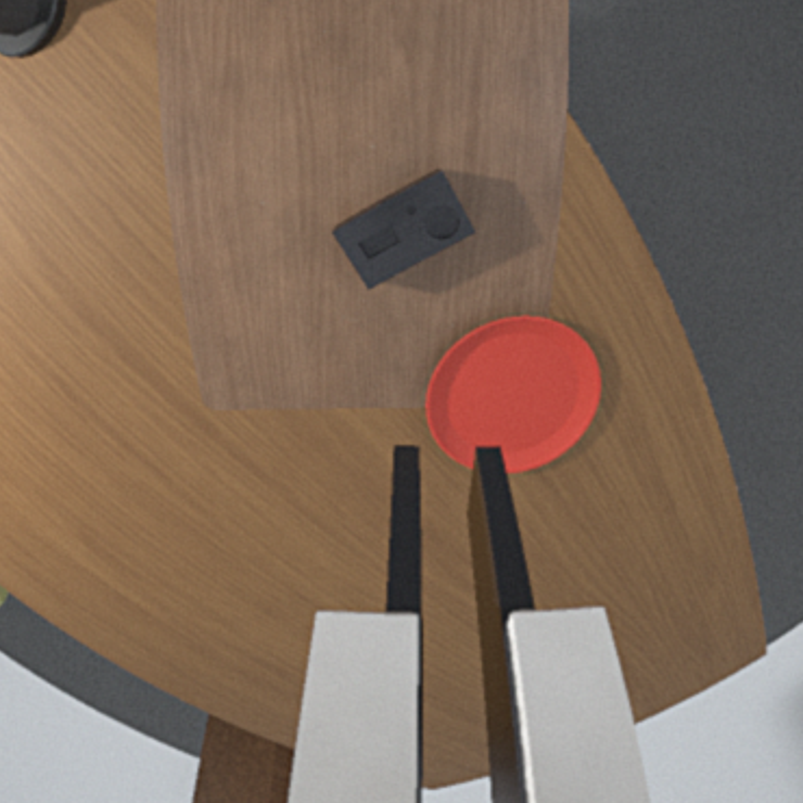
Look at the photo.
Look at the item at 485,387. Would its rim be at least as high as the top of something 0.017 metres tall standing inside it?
No

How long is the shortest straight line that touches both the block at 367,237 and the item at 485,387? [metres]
0.088 metres

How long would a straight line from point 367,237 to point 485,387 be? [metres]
0.199 metres

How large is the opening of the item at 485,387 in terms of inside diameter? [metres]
0.185 metres

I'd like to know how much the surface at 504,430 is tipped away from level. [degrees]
0 deg

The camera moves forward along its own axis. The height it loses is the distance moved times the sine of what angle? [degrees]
59 deg

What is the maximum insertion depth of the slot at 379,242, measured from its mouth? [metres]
0.009 metres

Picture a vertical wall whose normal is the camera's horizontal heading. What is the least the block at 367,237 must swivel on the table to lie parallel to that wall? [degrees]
29 deg

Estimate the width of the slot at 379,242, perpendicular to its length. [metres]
0.017 metres

